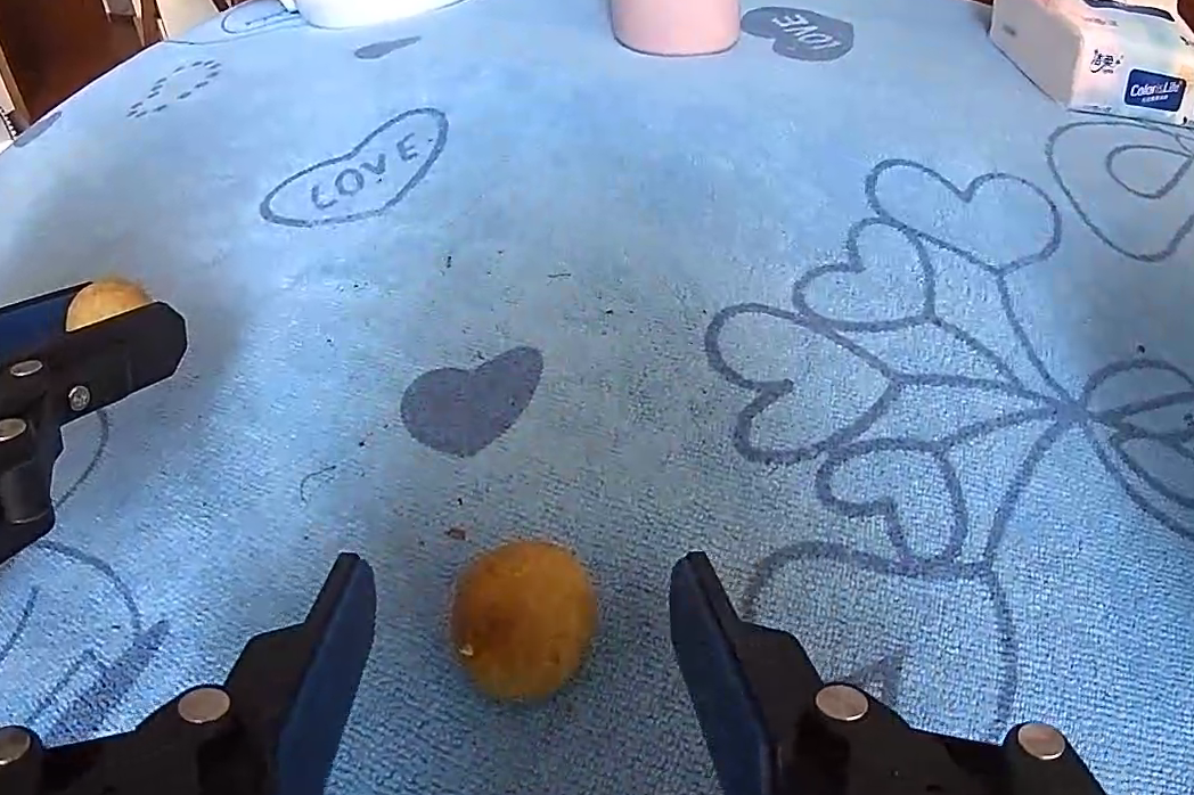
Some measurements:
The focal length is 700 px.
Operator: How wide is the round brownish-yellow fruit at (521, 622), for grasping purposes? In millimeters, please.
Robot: Approximately 25 millimeters
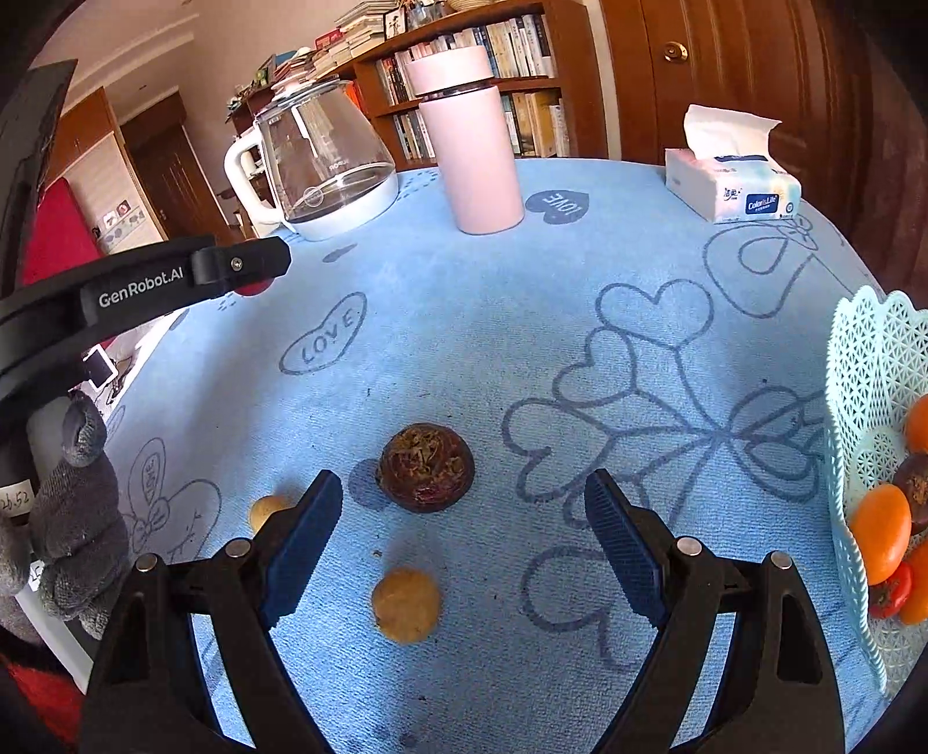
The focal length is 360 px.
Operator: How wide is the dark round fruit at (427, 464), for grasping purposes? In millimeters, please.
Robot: Approximately 39 millimeters
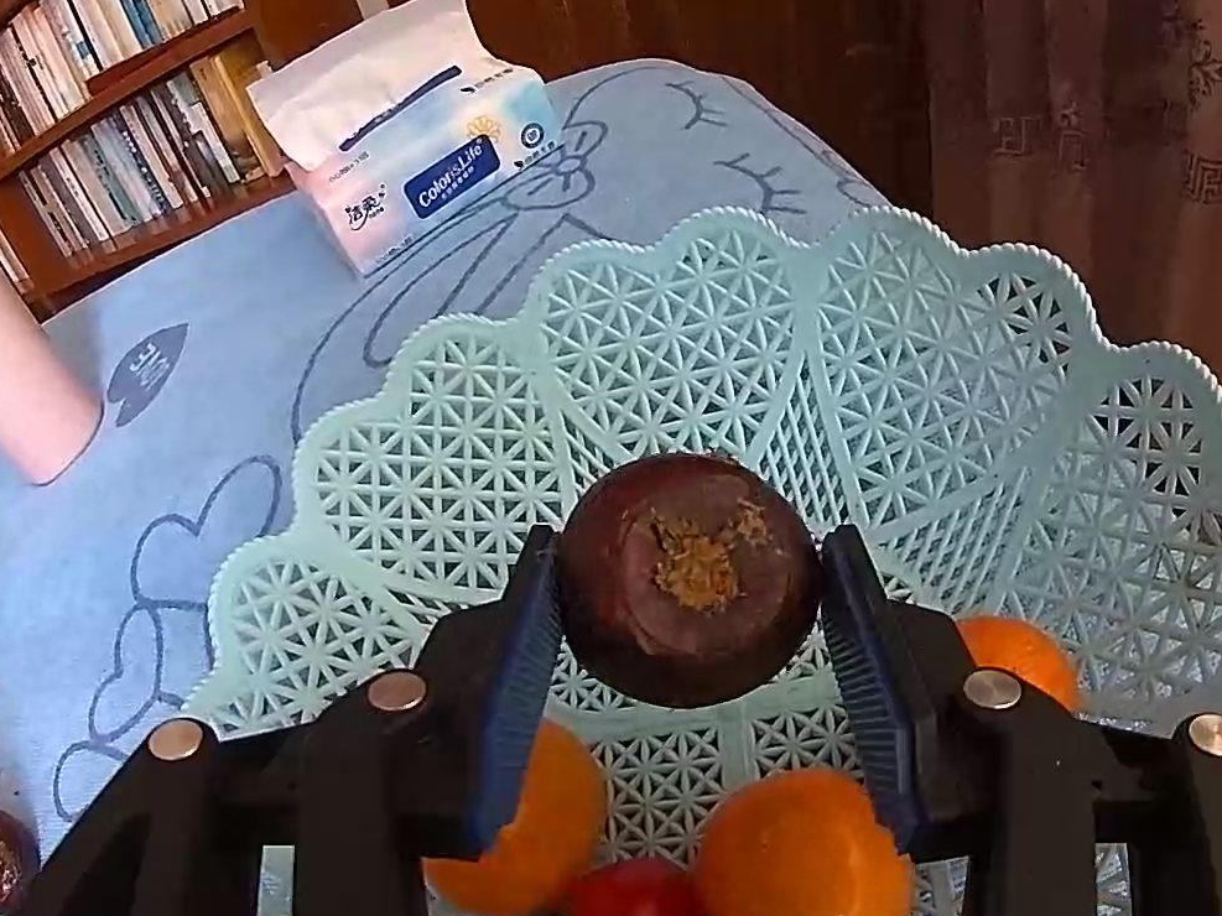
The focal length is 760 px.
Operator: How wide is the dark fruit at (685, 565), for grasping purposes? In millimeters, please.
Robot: Approximately 39 millimeters
